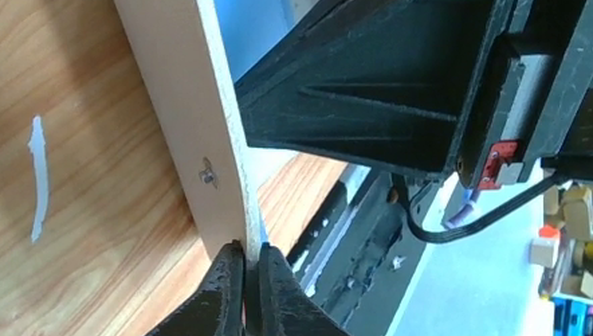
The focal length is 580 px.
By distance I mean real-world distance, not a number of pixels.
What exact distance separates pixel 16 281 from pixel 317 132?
0.335 feet

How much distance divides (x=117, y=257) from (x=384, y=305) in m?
0.22

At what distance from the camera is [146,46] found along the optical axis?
6.35 inches

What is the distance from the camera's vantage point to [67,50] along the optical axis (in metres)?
0.16

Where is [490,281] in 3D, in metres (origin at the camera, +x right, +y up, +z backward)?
(0.201, -0.119, -0.615)

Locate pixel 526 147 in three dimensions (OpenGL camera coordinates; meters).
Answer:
(0.067, 0.006, -0.174)

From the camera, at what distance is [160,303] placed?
19.7 centimetres

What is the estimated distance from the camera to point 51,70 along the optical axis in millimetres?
153

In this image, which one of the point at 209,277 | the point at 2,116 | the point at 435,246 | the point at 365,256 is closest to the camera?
the point at 209,277

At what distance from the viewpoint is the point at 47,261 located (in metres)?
0.16

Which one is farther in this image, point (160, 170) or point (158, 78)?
point (160, 170)

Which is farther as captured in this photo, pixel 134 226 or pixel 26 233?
pixel 134 226

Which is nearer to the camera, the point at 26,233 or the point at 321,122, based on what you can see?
the point at 26,233

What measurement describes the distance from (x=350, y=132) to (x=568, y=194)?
470.1 centimetres

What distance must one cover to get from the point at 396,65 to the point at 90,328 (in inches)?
4.84

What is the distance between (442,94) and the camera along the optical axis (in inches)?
7.22

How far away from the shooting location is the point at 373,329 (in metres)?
0.35

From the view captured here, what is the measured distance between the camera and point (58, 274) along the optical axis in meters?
0.16

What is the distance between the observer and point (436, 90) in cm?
18.4

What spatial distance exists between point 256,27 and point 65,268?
0.379 feet

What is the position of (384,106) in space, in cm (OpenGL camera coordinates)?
(2.7, 1.9, -18.2)

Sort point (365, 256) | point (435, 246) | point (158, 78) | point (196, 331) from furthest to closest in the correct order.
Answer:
point (435, 246) > point (365, 256) > point (158, 78) > point (196, 331)
